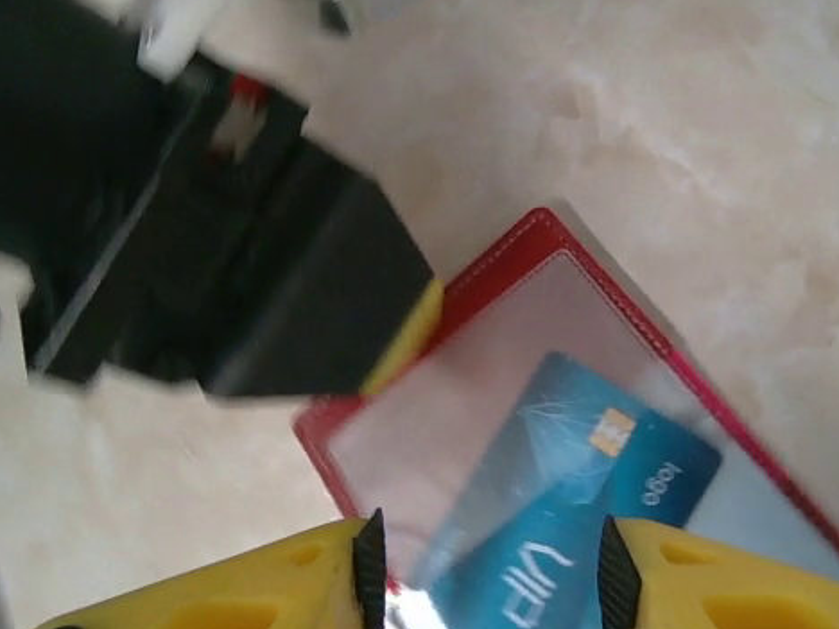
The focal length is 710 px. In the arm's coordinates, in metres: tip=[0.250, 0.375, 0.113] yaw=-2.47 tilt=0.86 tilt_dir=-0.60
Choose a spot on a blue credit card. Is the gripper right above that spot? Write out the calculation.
Blue credit card: pixel (578, 513)
Spot straight below the gripper: (619, 553)
Offset right in the picture ≈ -0.008 m
Offset up in the picture ≈ 0.010 m
Picture right, in the arm's axes = (cos(yaw), sin(yaw)) = (cos(-2.47), sin(-2.47)) = (-0.783, -0.622)
Picture up, in the arm's axes = (-sin(yaw), cos(yaw)) = (0.622, -0.783)
Move = offset right × picture right + offset up × picture up = -0.008 × (-0.783, -0.622) + 0.010 × (0.622, -0.783) = (0.012, -0.003) m
Goal = tip + move = (0.250, 0.375) + (0.012, -0.003) = (0.262, 0.372) m
Length of the move = √(0.012² + (-0.003)²) = 0.012 m
Lined up (within 0.02 m)? 0.012 < 0.02, so yes
